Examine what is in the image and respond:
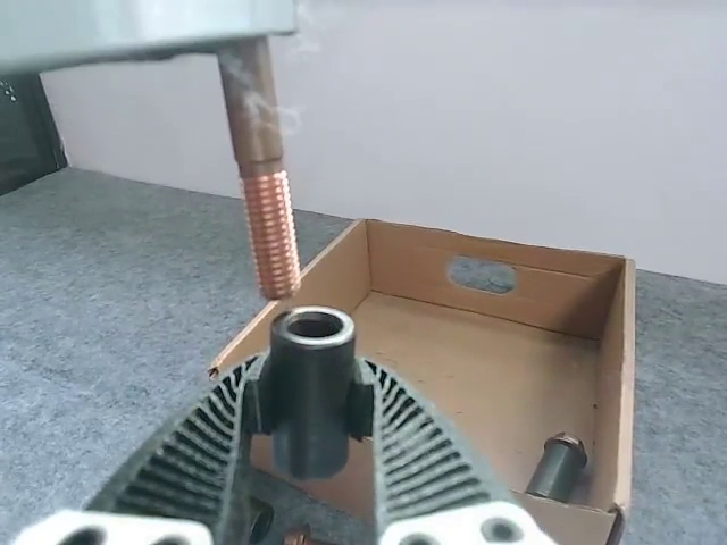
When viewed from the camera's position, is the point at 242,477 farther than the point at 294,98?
No

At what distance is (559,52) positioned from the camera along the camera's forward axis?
0.374 meters

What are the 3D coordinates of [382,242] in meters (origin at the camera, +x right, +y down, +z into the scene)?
(0.020, -0.015, 0.388)

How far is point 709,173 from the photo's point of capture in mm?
367

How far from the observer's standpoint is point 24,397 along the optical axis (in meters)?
0.333

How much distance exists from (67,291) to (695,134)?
1.642ft

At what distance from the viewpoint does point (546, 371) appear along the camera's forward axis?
12.77 inches

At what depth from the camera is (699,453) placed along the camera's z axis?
26.7cm

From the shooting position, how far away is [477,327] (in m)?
0.365

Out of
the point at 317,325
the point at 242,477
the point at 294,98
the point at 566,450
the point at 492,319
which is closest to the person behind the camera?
the point at 242,477

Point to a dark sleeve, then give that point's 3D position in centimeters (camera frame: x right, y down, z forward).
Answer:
(308, 393), at (-1.0, 2.8, 10.9)

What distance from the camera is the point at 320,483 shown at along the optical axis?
0.245 metres

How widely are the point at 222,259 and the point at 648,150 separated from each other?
0.356 metres

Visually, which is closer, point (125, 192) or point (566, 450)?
point (566, 450)

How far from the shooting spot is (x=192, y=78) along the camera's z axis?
0.535 metres

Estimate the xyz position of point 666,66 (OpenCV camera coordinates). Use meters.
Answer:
(0.209, -0.132, 0.349)

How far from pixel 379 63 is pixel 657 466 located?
0.350 metres

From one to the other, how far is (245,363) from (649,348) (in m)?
0.314
